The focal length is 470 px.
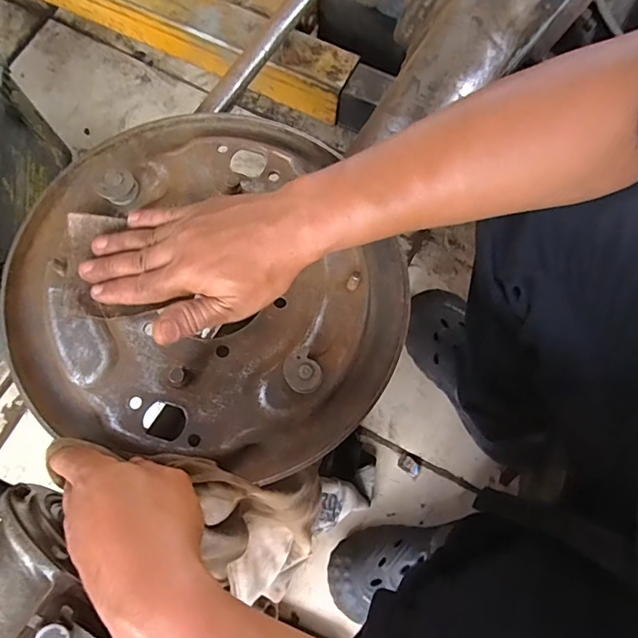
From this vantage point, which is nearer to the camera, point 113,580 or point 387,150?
point 113,580

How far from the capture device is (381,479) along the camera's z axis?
0.667 m

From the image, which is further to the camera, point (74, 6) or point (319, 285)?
point (74, 6)

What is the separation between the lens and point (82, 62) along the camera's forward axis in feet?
2.701

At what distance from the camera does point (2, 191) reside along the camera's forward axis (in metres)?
0.572

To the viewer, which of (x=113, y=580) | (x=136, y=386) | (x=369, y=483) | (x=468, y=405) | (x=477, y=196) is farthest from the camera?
(x=369, y=483)

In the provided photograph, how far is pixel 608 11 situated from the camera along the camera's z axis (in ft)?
1.436

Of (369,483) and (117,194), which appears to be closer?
(117,194)

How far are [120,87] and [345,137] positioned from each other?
40.7 cm

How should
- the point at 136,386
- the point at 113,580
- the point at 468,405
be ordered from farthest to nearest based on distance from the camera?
the point at 468,405 → the point at 136,386 → the point at 113,580

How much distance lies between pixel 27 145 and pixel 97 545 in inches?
24.42

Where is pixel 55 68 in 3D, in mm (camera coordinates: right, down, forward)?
(-466, -441, 814)

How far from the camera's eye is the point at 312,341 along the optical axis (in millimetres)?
350

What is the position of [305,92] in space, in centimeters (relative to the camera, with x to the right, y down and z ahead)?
(-2.0, -32.2, 67.6)

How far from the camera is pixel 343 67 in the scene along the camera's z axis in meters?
0.662

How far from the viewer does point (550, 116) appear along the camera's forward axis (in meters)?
0.265

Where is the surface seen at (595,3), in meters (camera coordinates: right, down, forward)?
(0.237, -0.272, 0.422)

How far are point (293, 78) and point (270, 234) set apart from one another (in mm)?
457

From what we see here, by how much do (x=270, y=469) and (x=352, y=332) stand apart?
117 mm

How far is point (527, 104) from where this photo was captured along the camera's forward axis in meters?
0.271

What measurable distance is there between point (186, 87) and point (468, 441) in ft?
2.464

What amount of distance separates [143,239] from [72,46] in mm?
716

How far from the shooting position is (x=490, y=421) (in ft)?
1.897
